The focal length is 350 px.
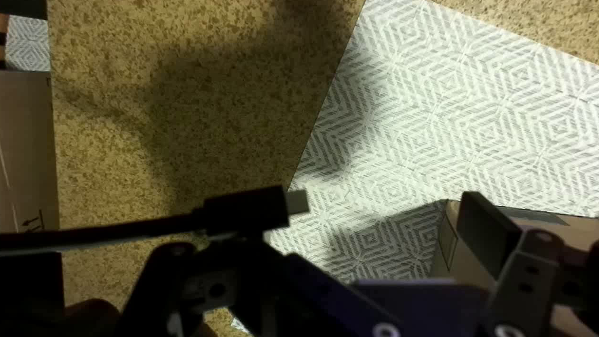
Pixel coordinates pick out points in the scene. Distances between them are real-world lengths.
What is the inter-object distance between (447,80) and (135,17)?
0.365 metres

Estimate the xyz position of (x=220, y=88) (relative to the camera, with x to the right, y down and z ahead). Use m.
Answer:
(-0.094, -0.096, 0.415)

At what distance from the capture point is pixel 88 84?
44.4 cm

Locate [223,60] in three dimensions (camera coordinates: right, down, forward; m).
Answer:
(-0.089, -0.126, 0.408)

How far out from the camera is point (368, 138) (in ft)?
1.318

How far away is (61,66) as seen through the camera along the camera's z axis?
444 mm

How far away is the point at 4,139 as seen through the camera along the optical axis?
476mm

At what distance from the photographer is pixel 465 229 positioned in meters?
0.155

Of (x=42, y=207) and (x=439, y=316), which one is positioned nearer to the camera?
(x=439, y=316)

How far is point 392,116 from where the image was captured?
0.392 m

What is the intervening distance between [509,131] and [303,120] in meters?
0.225

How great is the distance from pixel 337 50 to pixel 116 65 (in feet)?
0.893

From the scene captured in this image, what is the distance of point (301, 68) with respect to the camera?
0.394m

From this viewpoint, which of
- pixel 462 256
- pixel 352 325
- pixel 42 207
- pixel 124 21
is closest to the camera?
pixel 352 325

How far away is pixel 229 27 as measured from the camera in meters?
0.398

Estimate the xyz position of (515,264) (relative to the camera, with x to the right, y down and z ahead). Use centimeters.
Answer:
(5.8, 2.6, 9.4)

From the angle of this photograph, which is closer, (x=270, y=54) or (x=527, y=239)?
(x=527, y=239)

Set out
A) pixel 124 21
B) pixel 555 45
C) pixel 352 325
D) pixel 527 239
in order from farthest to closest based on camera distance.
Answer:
pixel 124 21 → pixel 555 45 → pixel 527 239 → pixel 352 325

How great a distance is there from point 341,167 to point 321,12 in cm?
17.4

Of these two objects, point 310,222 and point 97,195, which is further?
point 97,195

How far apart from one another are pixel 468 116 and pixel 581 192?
0.151 m

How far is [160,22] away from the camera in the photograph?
41.0cm

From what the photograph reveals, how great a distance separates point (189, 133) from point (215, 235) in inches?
13.18
